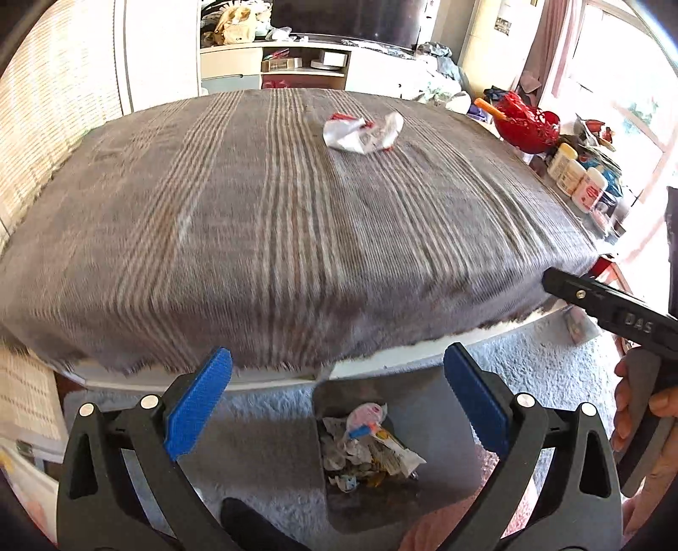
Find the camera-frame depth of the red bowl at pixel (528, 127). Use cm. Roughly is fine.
45 centimeters.
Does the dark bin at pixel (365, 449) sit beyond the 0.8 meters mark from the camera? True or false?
False.
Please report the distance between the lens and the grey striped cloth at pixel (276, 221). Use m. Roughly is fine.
0.20 meters.
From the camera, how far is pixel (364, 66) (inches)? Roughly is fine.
46 inches.
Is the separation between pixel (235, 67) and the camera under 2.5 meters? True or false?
True.
